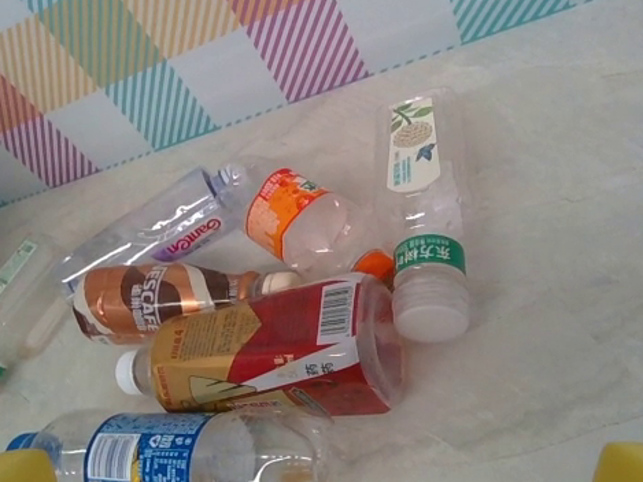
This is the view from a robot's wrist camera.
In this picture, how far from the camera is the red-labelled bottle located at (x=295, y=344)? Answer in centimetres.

Approx. 26.8 cm.

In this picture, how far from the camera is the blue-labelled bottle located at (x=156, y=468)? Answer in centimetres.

Approx. 26.7 cm.

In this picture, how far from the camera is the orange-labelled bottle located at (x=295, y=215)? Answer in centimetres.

Approx. 34.8 cm.

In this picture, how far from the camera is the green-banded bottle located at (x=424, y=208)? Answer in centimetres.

Approx. 30.7 cm.

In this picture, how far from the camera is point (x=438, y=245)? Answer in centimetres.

Approx. 29.2 cm.

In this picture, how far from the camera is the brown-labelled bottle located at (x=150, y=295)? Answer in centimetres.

Approx. 35.9 cm.

